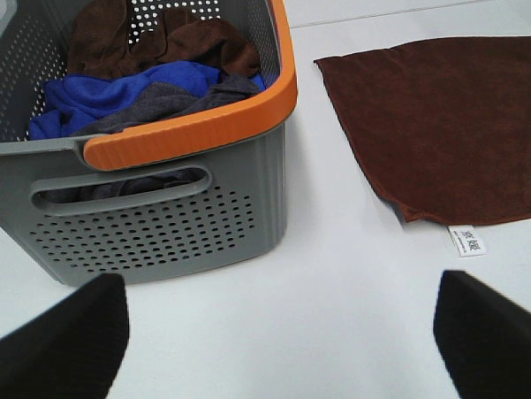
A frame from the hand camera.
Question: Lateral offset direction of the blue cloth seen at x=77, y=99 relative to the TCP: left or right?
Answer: left

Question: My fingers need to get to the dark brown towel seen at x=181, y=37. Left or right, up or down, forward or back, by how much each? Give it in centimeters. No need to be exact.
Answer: left: 11cm; up: 6cm; forward: 43cm

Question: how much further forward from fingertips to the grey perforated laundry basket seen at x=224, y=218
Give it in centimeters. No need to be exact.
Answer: around 23cm

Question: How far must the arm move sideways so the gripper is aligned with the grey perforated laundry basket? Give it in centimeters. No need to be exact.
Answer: left: 4cm

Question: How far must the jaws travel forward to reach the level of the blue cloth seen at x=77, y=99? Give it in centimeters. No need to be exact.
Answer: around 36cm

